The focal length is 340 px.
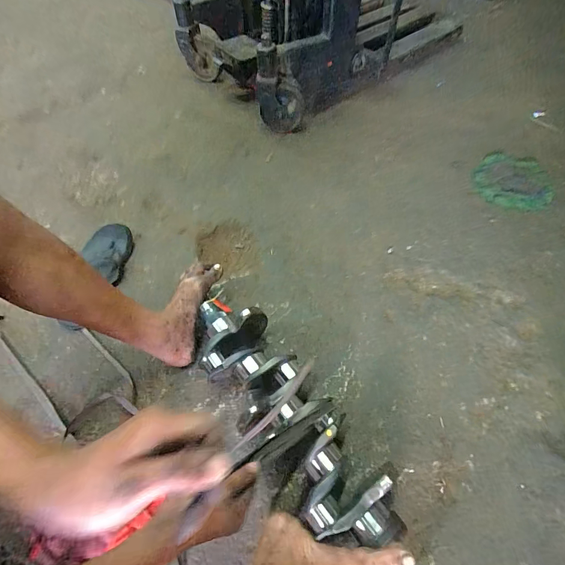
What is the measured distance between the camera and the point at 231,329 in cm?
64.4

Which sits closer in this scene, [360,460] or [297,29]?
[360,460]

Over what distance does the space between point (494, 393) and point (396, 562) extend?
39.7 centimetres

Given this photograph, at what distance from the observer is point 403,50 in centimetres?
130.5

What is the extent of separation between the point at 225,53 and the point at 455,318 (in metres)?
1.050

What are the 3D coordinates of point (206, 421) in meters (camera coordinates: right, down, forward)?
(-0.054, 0.100, 0.244)

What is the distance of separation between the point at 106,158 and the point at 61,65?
594 millimetres

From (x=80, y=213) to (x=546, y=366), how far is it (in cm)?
123.8

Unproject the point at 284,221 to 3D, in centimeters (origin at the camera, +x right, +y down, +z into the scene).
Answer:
(0.7, -16.6, 92.7)

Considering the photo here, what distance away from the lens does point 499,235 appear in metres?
0.898

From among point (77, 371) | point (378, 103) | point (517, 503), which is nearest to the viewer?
point (517, 503)

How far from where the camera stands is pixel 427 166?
104.3 cm

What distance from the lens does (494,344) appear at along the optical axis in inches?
28.98

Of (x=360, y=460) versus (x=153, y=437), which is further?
(x=360, y=460)

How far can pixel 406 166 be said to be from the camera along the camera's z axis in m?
1.064

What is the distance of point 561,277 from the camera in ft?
2.725

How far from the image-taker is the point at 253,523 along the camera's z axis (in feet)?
1.894

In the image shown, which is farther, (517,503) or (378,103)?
(378,103)

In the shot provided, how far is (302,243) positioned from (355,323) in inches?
10.05

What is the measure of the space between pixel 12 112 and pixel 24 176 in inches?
22.50

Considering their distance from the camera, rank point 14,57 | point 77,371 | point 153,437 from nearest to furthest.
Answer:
point 153,437, point 77,371, point 14,57

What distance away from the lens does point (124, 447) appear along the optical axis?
0.736 ft

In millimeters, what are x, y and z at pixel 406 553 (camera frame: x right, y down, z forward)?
(167, 363, 450)
